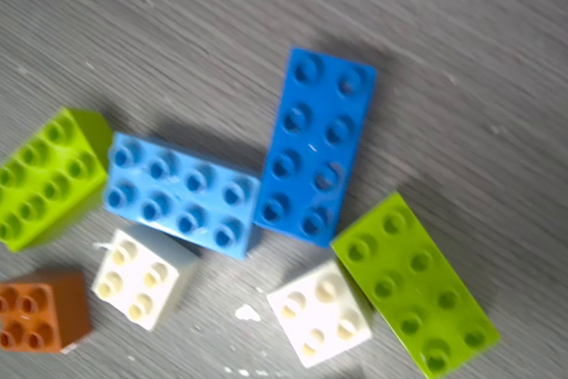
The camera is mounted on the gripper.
Trimming the picture strip by strip from its top, does the dark blue oblong brick located at (315,147) survive longer than the white square brick located at (319,312)?
no
To push the lime oblong brick located at (415,288) toward the white square brick located at (319,312), should I put my hand on the left or right side of the lime oblong brick located at (415,288), as seen from the camera?
right
With the photo rotated by two full turns, is the orange square brick located at (39,312) to the left or right of the white square brick located at (319,312)?
left
If sunlight bounced off a mirror at the orange square brick located at (39,312) and landed on the lime oblong brick located at (415,288), which way in the frame would the reflected light travel, right or left?
right
